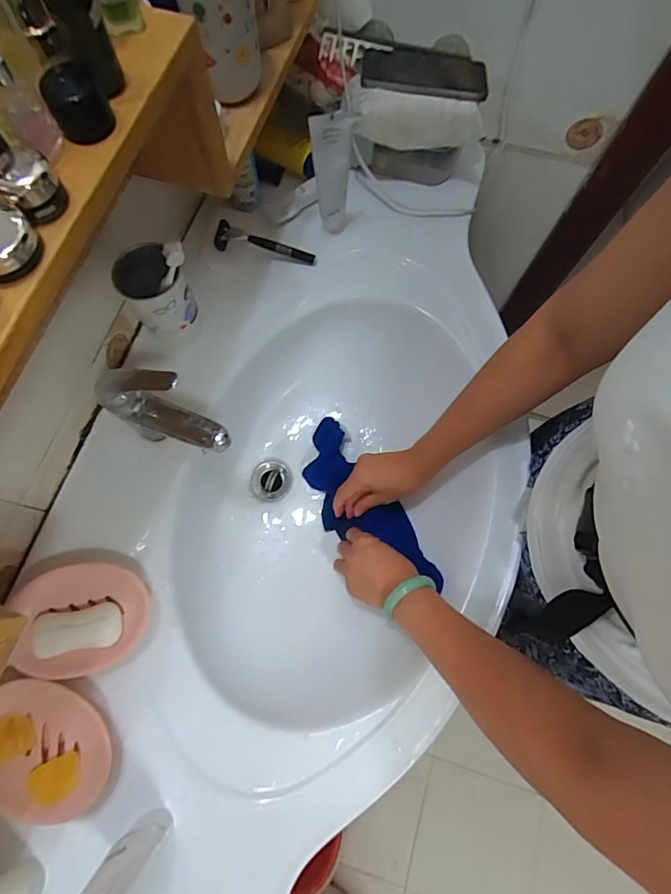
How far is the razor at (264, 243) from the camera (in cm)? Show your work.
Opposite edges: (216, 228), (314, 265)
Actual size across the line of sight ≈ 14.7 cm
Size in pixels = √((314 − 216)² + (265 − 228)²) = 105 px
Focal length ≈ 450 px
Depth = focal length × actual size / size in pixels = 450 × 14.7 / 105 = 63.0 cm
